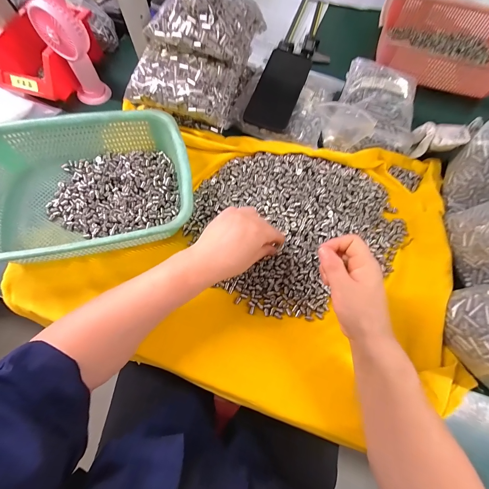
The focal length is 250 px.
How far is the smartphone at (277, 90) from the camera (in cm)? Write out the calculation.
Opposite edges: (292, 52), (261, 128)
Actual size parallel to the image plane ≈ 14.8 cm
Apparent size = √((292 − 261)² + (128 − 52)²) = 82 px
Depth = focal length × actual size / apparent size = 250 × 14.8 / 82 = 45.1 cm
